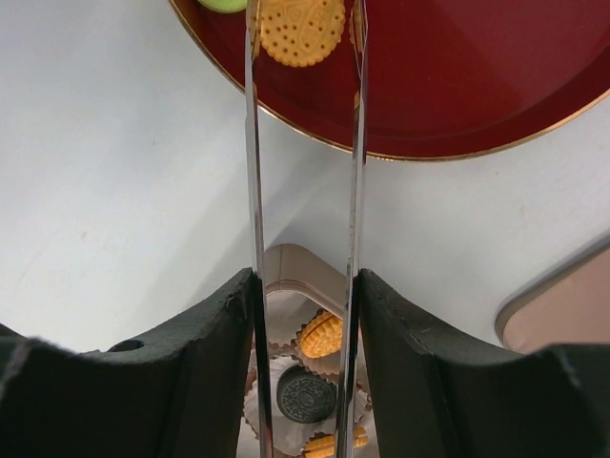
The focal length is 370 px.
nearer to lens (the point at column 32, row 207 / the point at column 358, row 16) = point at column 358, row 16
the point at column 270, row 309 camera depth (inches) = 9.4
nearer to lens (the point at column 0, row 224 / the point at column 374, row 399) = point at column 374, row 399
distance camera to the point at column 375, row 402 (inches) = 4.3
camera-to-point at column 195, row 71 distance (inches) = 8.3
